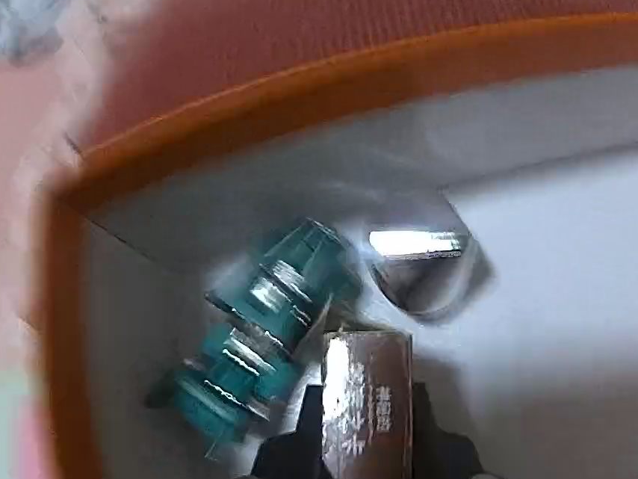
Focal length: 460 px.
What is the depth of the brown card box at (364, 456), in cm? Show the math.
True span: about 1.8 cm
Endpoints: (323, 456), (410, 456)
Span in pixels = 410 - 323 = 87 px
Depth = focal length * true span / span in pixels = 460 * 1.8 / 87 = 9.5 cm
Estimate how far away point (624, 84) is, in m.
0.109
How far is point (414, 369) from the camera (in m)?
0.130
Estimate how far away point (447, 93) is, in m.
0.100
